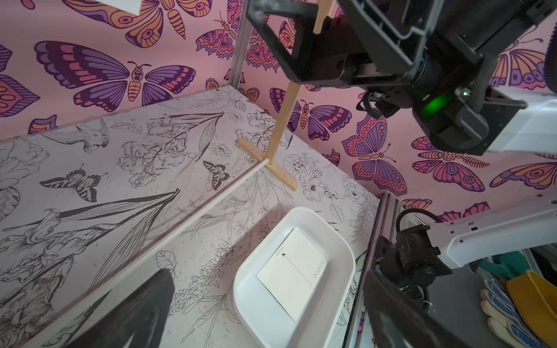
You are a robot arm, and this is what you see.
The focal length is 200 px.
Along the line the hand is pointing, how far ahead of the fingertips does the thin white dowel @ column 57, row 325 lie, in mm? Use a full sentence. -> Along the gripper's pointing direction, the thin white dowel @ column 57, row 325 lies ahead of the fingertips by 79 millimeters.
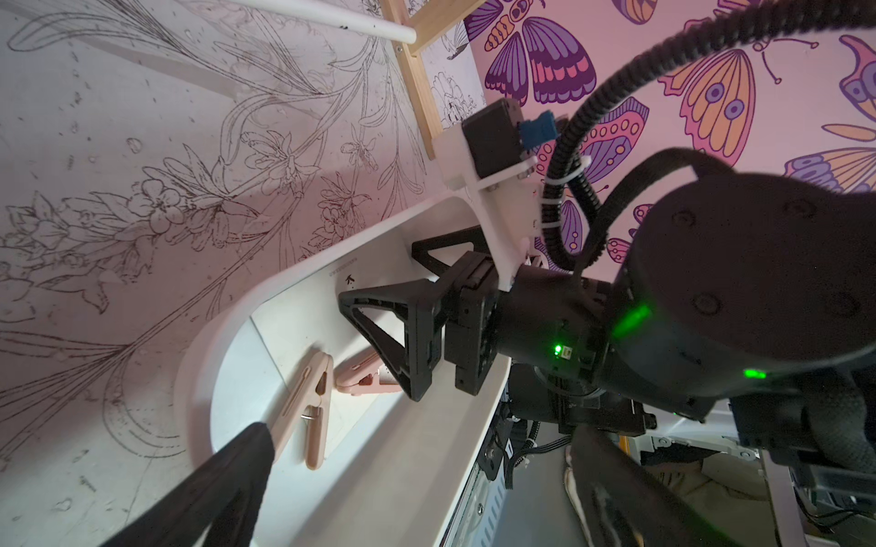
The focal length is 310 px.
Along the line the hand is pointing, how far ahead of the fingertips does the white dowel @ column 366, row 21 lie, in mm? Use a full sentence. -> Along the gripper's pointing direction, the white dowel @ column 366, row 21 lies ahead of the fingertips by 249 millimeters.
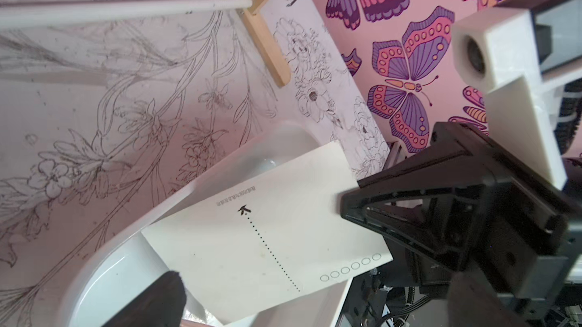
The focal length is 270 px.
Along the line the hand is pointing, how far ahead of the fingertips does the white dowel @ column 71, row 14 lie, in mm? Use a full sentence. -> Along the gripper's pointing direction, the white dowel @ column 71, row 14 lies ahead of the fingertips by 156 millimeters.
